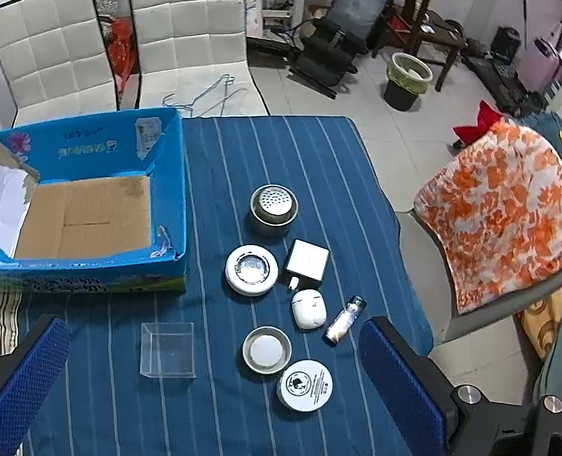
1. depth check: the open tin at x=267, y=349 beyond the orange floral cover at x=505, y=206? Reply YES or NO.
NO
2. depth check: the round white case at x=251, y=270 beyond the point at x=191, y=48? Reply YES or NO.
NO
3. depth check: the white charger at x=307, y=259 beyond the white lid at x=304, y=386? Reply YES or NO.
YES
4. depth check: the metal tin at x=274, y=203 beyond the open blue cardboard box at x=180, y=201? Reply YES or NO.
YES
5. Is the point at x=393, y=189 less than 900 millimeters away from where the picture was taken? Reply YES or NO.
NO
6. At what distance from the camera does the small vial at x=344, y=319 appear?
about 0.480 meters
